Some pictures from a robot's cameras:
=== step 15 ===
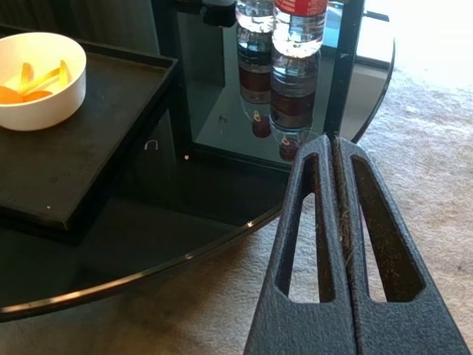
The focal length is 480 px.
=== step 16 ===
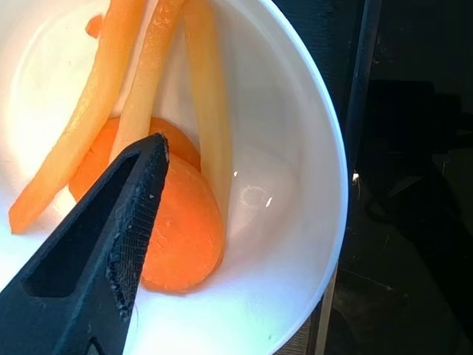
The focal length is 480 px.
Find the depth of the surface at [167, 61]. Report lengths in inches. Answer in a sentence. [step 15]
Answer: It's about 23 inches away.
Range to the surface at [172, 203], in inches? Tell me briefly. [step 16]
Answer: Close to 6 inches.
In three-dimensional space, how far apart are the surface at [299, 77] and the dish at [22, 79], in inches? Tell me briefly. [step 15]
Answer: roughly 12 inches
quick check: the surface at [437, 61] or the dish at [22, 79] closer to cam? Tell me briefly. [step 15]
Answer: The dish at [22, 79], I think.
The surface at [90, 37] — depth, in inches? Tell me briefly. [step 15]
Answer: 25 inches or so.
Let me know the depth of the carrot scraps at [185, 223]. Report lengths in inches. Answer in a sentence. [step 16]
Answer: I'd say 6 inches.
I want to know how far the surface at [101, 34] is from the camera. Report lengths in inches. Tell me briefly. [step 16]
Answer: Close to 6 inches.
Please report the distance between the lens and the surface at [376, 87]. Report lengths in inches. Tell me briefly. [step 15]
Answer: Close to 23 inches.
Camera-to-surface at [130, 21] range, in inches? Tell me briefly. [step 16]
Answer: 5 inches from the camera.
